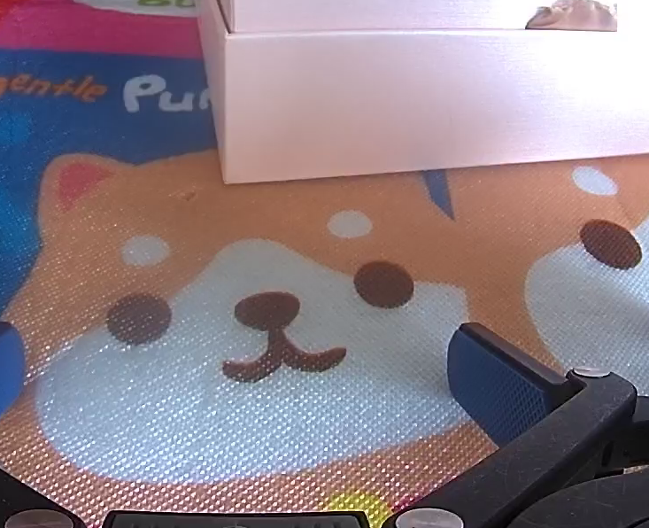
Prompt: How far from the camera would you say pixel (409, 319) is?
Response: 17.4 cm.

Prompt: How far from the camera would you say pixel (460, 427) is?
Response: 15.1 cm.

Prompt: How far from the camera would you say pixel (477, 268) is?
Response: 18.9 cm.

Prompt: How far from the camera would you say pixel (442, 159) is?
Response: 21.6 cm.

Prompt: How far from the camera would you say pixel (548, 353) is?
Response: 16.9 cm.

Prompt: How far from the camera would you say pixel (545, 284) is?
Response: 18.7 cm.

